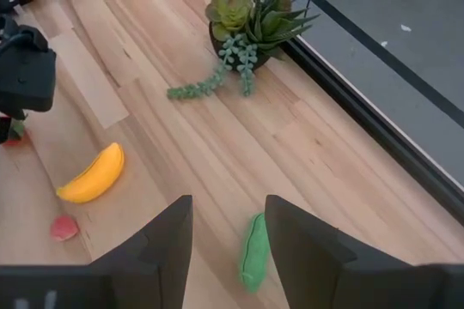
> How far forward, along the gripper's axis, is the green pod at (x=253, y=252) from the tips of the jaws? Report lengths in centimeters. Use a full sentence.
The approach depth from the fingertips to the green pod at (x=253, y=252) is about 15.1 centimeters.
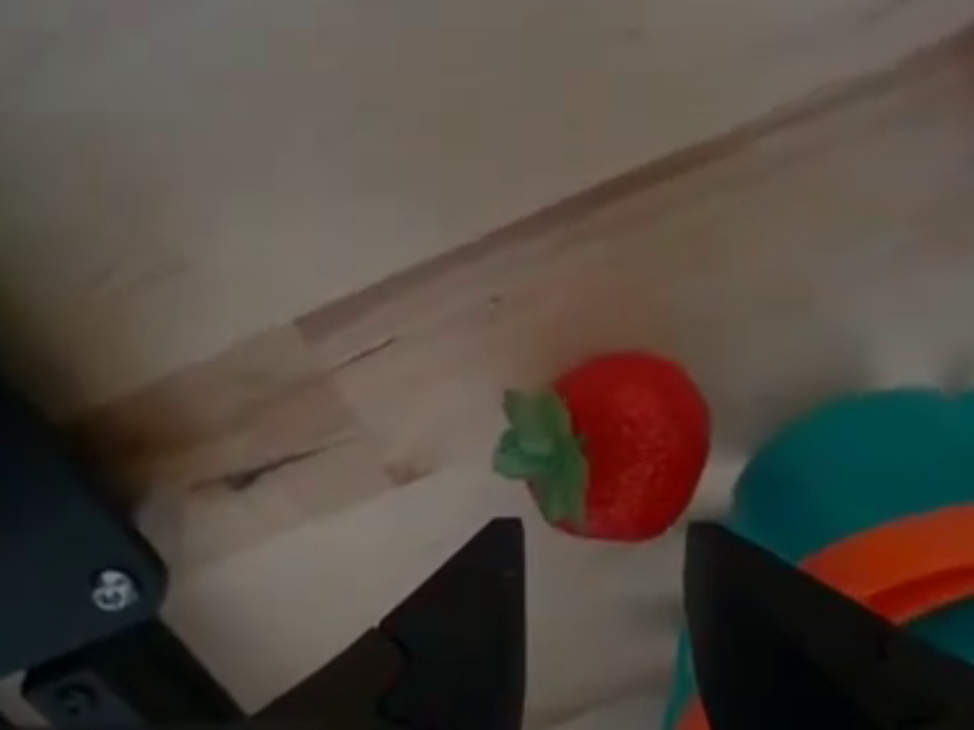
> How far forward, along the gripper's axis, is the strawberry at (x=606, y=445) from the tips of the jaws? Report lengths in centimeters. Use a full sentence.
The approach depth from the fingertips to the strawberry at (x=606, y=445) is about 5.1 centimeters.
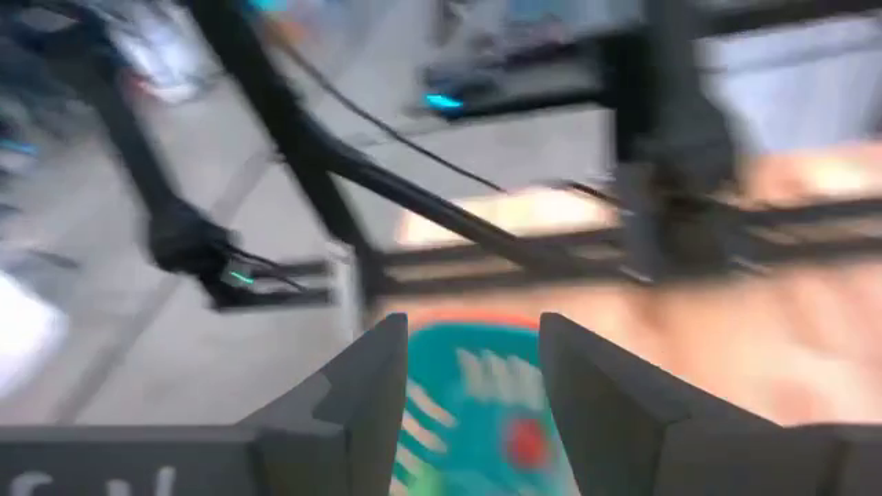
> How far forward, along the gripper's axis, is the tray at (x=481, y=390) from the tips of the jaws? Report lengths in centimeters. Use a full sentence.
The approach depth from the fingertips to the tray at (x=481, y=390) is about 26.1 centimeters.
